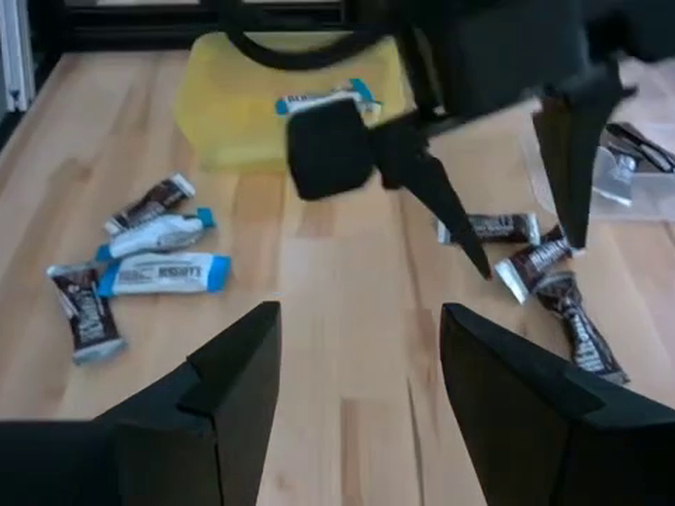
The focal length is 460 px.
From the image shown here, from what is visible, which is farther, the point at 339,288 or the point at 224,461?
the point at 339,288

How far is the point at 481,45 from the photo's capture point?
150mm

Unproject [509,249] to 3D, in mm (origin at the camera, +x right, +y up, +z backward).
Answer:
(134, 3, -357)

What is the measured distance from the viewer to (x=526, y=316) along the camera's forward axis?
0.323m

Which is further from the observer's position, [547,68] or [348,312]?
[348,312]

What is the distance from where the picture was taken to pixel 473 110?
6.30 inches

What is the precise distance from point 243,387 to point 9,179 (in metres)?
0.448

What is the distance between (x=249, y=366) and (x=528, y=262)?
0.299m

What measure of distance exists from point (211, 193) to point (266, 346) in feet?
1.090

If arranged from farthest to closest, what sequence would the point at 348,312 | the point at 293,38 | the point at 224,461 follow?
the point at 293,38 → the point at 348,312 → the point at 224,461

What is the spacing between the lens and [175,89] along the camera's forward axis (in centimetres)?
48.7

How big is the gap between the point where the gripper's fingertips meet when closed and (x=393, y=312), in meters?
0.219

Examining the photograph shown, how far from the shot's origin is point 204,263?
329 millimetres

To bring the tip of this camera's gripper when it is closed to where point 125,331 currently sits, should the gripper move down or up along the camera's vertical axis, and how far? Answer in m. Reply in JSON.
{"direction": "down", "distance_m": 0.036}

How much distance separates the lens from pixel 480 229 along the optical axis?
0.355 m

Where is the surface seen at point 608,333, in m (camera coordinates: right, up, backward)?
(0.186, -0.056, -0.315)

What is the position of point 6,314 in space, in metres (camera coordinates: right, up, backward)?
(-0.240, -0.044, -0.321)

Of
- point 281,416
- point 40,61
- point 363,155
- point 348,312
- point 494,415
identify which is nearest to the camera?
point 494,415

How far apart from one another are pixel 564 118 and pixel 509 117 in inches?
10.79

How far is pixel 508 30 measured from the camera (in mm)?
147

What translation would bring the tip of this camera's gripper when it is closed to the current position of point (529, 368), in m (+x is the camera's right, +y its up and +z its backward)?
(0.023, -0.001, 0.035)

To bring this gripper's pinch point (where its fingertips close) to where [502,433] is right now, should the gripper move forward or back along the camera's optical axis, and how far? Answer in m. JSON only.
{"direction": "back", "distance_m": 0.030}

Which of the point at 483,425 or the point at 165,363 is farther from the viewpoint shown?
the point at 165,363

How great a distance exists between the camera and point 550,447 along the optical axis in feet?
0.219

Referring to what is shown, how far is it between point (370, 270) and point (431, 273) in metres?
0.045

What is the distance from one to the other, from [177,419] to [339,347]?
25.7 cm

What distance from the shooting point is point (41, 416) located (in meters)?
0.279
